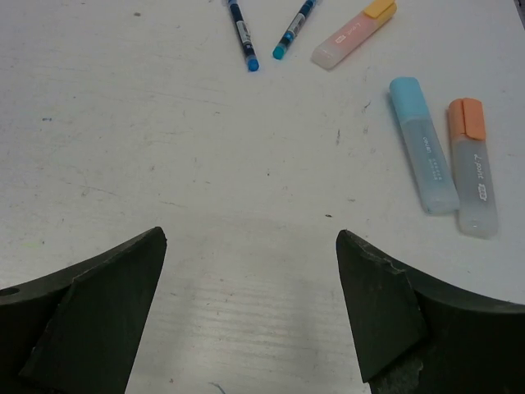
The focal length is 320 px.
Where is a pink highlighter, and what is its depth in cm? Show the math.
Pixel: (350, 36)
Endpoints: (348, 23), (362, 41)
Size in pixels = sqrt((362 - 348)^2 + (41 - 23)^2) = 23 px
Physical size ≈ 2.2 cm
Depth = focal length * physical size / size in pixels = 320 * 2.2 / 23 = 30.6 cm
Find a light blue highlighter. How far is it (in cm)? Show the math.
Pixel: (438, 194)
Endpoints: (407, 150), (438, 140)
Size in pixels = sqrt((438 - 407)^2 + (150 - 140)^2) = 33 px
Physical size ≈ 2.3 cm
Depth = focal length * physical size / size in pixels = 320 * 2.3 / 33 = 22.3 cm
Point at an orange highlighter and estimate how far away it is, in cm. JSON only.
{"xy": [478, 215], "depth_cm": 21.5}
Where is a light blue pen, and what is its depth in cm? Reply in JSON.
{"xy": [294, 28], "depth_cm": 29.8}
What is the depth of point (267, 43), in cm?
30.0
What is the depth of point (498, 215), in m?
0.23
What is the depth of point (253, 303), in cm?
18.8
